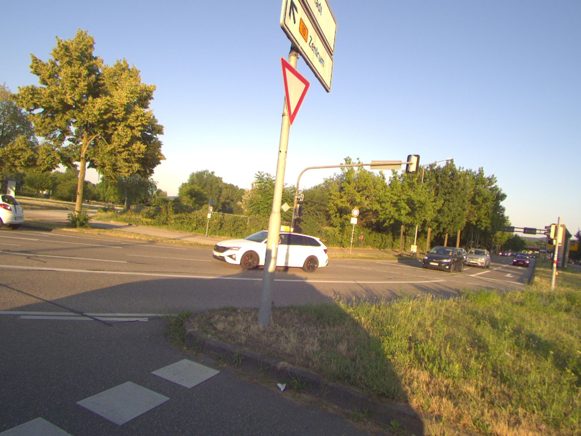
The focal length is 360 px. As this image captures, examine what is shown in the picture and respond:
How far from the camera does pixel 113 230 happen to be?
73.3 feet

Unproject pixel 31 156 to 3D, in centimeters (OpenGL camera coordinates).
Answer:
(-1399, 321, -1928)

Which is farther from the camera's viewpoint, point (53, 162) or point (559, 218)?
point (53, 162)

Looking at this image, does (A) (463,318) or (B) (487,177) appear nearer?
(A) (463,318)

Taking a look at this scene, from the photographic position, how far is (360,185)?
33.1 m

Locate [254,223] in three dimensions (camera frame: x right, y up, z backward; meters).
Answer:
(-3.11, -0.47, -30.83)

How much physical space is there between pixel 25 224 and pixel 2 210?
0.97 metres

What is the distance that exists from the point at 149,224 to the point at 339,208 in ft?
57.3

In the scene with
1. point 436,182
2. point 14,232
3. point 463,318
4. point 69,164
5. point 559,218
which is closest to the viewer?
point 463,318

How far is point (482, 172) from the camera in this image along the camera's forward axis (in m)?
56.5

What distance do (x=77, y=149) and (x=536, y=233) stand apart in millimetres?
82550

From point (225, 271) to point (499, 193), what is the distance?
2188 inches

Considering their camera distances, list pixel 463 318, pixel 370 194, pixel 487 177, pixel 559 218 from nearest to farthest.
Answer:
pixel 463 318 → pixel 559 218 → pixel 370 194 → pixel 487 177

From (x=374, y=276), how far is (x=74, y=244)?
12121 millimetres

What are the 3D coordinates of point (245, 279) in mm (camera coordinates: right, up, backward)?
(-1278, -1681, -10174)

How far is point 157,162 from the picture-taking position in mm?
22526

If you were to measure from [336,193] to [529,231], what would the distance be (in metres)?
60.3

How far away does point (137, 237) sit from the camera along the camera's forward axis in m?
20.0

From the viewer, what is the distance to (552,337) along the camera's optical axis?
241 inches

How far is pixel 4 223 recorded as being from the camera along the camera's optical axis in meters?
14.7

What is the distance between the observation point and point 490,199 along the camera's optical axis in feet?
173

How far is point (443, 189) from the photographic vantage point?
131 feet
